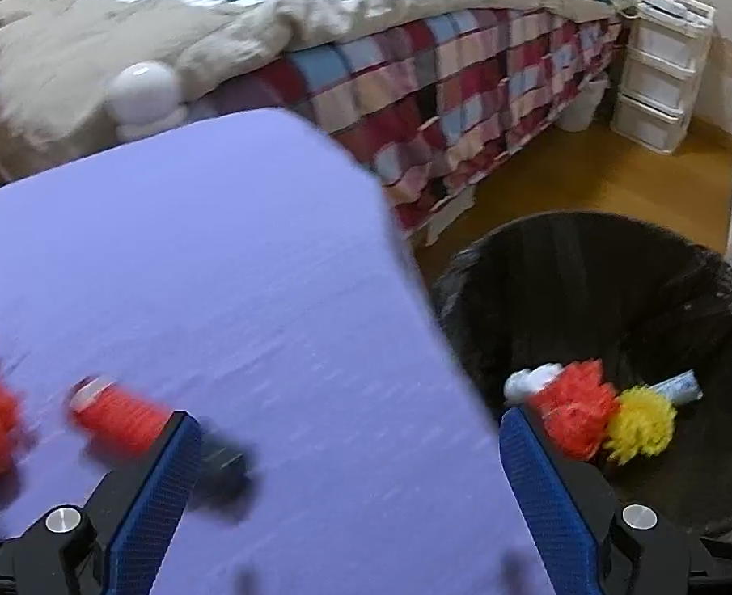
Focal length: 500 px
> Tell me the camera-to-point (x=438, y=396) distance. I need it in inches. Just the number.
7.0
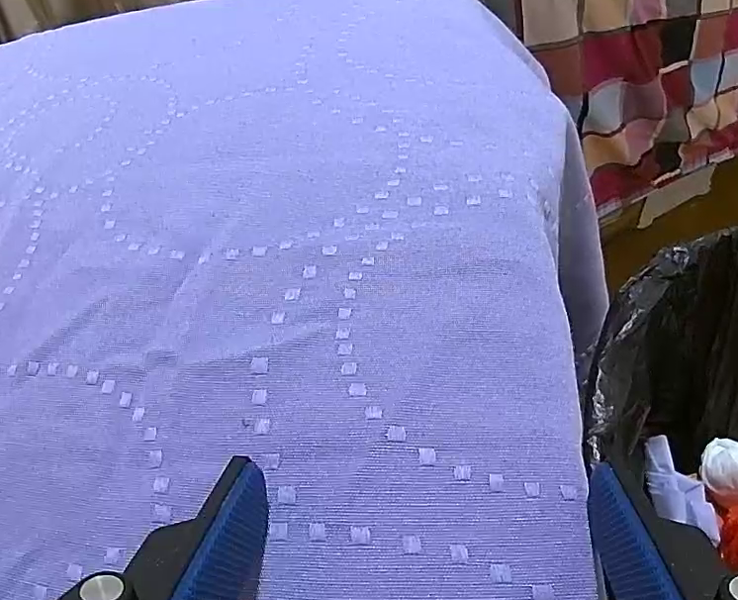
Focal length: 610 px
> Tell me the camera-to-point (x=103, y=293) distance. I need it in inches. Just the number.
6.4
